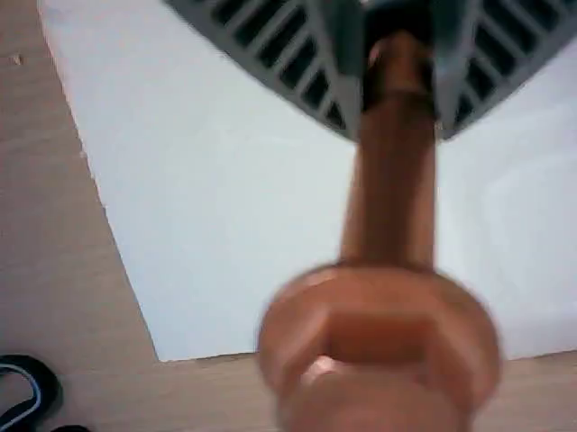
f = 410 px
Estimate the distance that separates the spot at pixel (72, 184) and the spot at pixel (88, 253).
[A] 83 mm
[B] 20 mm
[C] 41 mm
Answer:
[C]
I need the actual distance from the spot at pixel (138, 304) to the spot at pixel (14, 340), not the on-screen one.
[A] 216 mm
[B] 117 mm
[C] 63 mm
[D] 34 mm
Answer:
[C]
How far is it from the spot at pixel (32, 320) over to the spot at pixel (77, 175)?
[A] 38 mm
[B] 82 mm
[C] 178 mm
Answer:
[B]
What's the range from the camera to the spot at pixel (60, 151)?
[A] 451 mm
[B] 236 mm
Answer:
[B]
What's the camera's distance to the spot at pixel (14, 340)?
[A] 216 mm
[B] 398 mm
Answer:
[A]
So how far away from us is the spot at pixel (32, 320) in this picture?
[A] 943 mm
[B] 220 mm
[C] 455 mm
[D] 1952 mm
Answer:
[B]
How far into the scene is the spot at pixel (77, 175), counting from the camera?
[A] 45 mm
[B] 136 mm
[C] 237 mm
[D] 78 mm
Answer:
[C]
